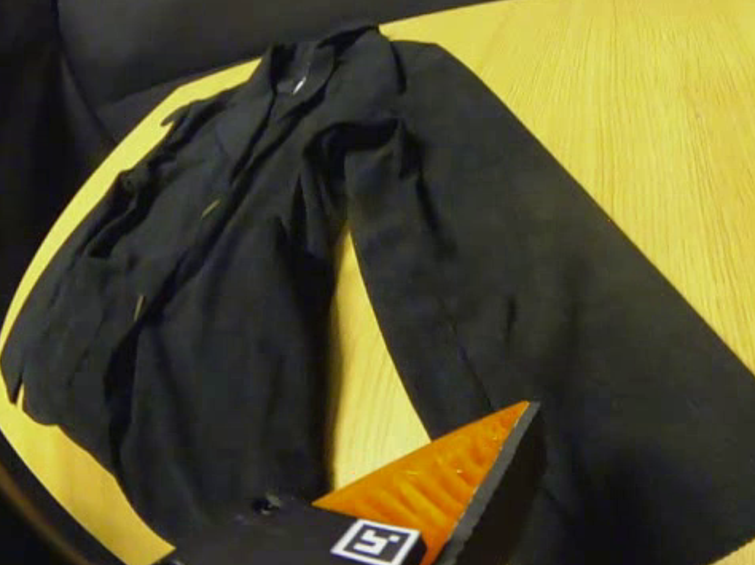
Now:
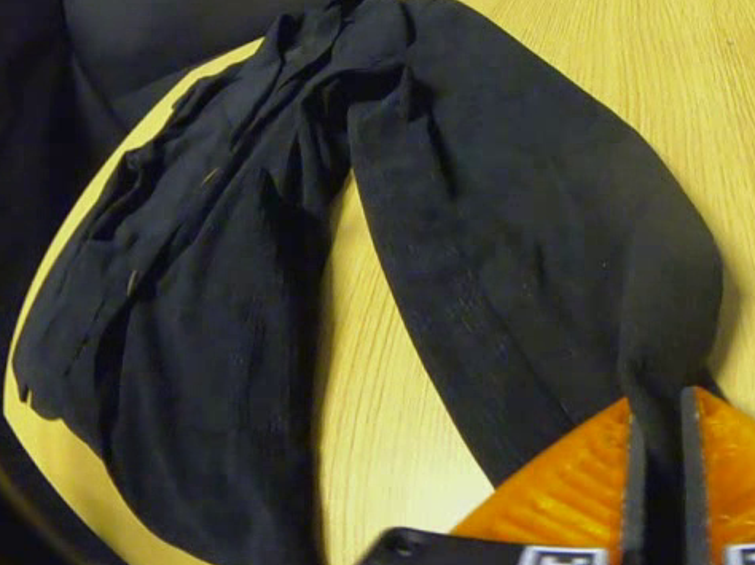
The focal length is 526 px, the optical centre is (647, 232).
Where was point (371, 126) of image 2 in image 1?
[367, 179]
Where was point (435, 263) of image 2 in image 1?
[427, 313]
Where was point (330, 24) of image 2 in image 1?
[323, 62]
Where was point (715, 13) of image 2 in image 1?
[686, 80]
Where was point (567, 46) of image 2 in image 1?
[548, 107]
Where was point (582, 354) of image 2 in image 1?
[555, 398]
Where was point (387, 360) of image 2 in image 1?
[390, 396]
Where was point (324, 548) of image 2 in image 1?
hidden
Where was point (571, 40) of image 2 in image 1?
[551, 100]
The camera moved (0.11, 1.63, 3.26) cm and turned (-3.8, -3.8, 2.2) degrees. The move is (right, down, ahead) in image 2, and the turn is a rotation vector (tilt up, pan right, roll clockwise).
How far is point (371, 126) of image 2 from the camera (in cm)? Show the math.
In image 1: (367, 179)
Lens distortion: too large to triangulate
Depth by eye ~ 27.5 cm
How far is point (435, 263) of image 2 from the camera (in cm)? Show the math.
In image 1: (427, 313)
Lens distortion: too large to triangulate
Depth by eye ~ 20.1 cm
